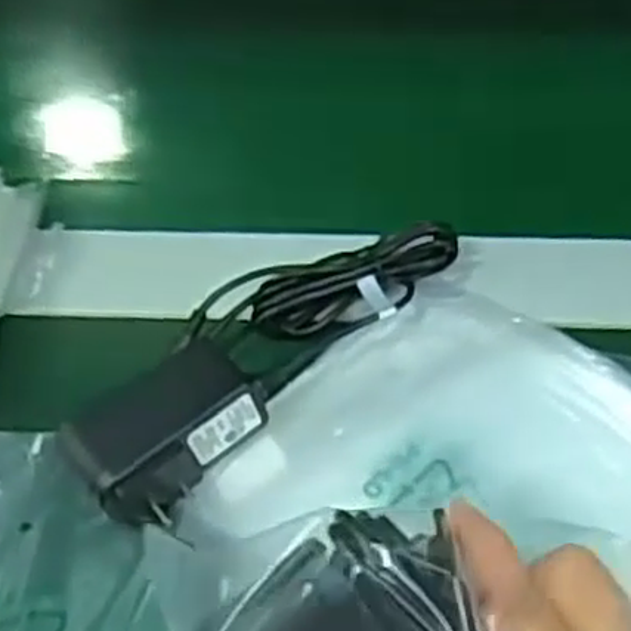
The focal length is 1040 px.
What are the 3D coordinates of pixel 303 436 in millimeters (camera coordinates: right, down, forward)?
(-4, 49, 416)

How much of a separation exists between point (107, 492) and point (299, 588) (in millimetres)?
177

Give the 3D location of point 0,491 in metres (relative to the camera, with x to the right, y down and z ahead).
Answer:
(-0.122, 0.070, 0.423)

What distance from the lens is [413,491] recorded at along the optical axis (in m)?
0.372

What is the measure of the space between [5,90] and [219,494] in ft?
3.151

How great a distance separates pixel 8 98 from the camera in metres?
1.269

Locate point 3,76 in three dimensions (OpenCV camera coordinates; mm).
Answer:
(-334, -254, 1243)

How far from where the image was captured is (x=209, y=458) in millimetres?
415

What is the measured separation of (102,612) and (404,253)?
0.640 ft

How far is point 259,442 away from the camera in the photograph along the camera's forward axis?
42.2 centimetres

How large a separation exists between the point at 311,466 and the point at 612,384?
0.121 m

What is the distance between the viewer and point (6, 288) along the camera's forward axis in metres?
0.486

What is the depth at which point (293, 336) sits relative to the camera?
45.9cm

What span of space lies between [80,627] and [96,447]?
6.8cm

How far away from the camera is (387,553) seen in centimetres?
23.8

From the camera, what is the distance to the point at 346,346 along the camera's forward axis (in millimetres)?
444

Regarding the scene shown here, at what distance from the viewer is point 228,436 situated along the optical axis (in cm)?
41.7
